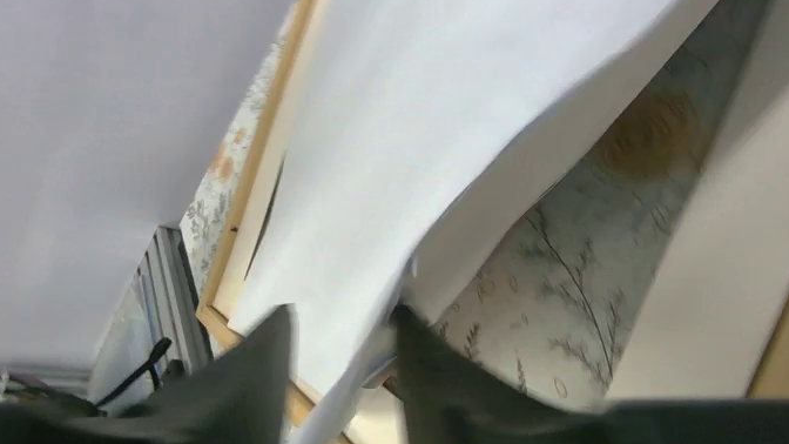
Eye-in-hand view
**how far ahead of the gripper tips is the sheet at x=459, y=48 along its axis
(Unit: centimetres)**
Around 20.4 centimetres forward.

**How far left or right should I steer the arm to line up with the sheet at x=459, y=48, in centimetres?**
Something like 6.8 centimetres right.

